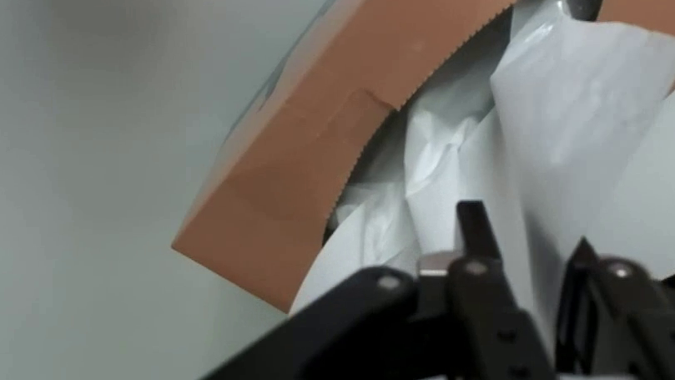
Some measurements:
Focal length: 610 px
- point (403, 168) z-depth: 24.6 centimetres
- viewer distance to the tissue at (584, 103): 14.7 centimetres
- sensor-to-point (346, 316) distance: 11.0 centimetres
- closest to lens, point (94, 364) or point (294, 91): point (294, 91)
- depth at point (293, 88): 23.7 centimetres
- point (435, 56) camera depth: 22.4 centimetres
